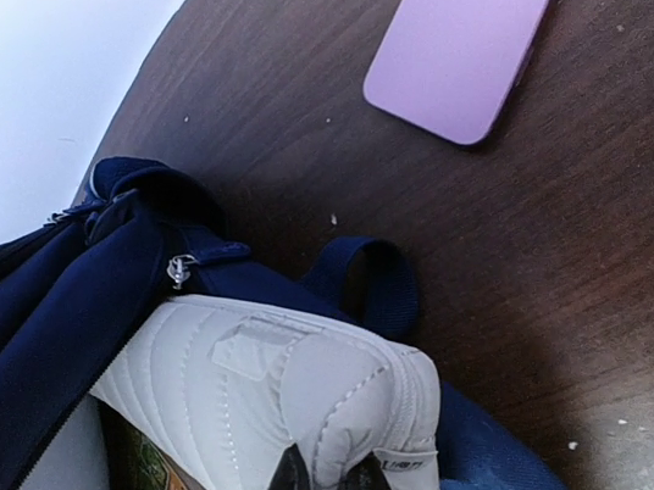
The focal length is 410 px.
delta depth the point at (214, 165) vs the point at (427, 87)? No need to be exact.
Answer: 12 cm.
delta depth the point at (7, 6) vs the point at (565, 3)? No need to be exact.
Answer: 14 cm.
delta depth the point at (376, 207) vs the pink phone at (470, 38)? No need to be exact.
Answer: 4 cm.
